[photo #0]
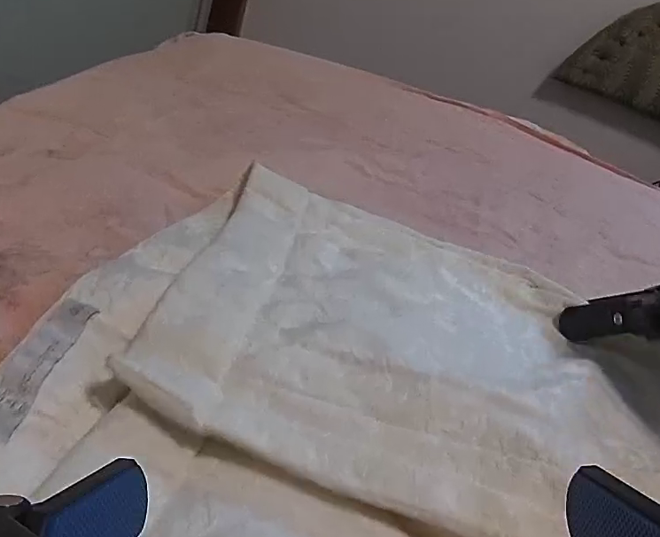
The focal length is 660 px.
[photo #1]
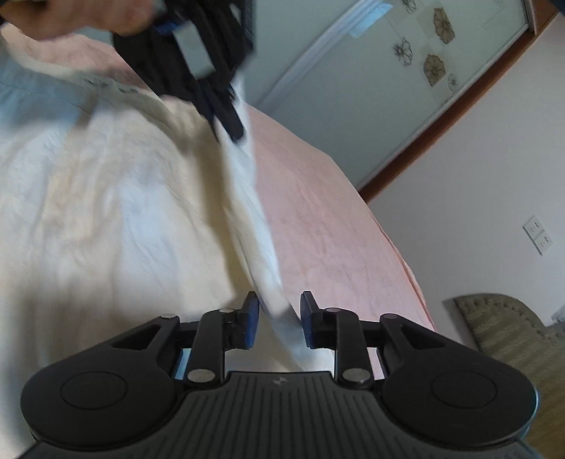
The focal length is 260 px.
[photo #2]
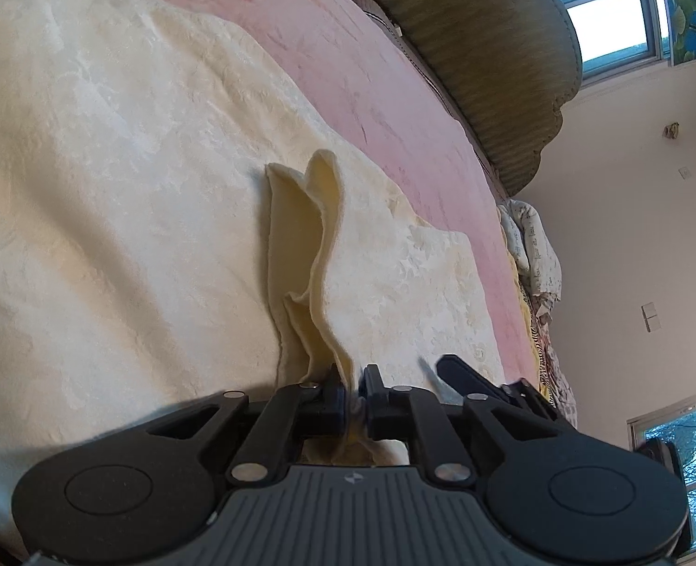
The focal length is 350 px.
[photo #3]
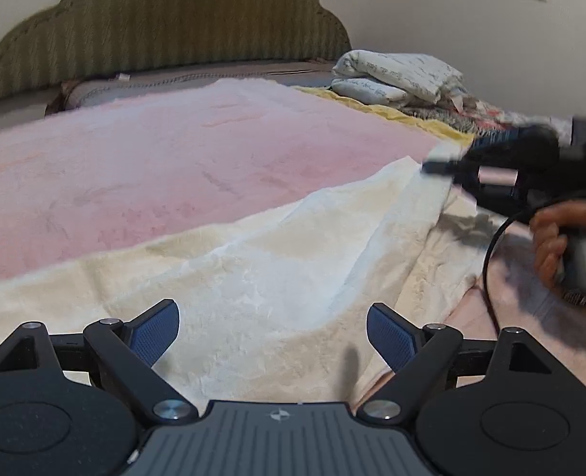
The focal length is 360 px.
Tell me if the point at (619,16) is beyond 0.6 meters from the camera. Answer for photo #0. yes
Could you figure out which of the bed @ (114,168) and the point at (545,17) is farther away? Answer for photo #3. the point at (545,17)
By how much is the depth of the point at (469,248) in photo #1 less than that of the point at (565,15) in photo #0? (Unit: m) 0.264 meters
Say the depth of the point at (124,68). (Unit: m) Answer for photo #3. 1.248 meters
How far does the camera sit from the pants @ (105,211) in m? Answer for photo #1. 0.121 meters
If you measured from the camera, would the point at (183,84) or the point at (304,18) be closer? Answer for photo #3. the point at (183,84)
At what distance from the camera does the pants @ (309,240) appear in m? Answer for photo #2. 0.134 meters
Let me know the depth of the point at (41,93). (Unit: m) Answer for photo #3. 1.061 meters
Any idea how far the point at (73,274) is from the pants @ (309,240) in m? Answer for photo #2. 0.087 meters
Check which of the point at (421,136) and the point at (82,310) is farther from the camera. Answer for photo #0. the point at (421,136)
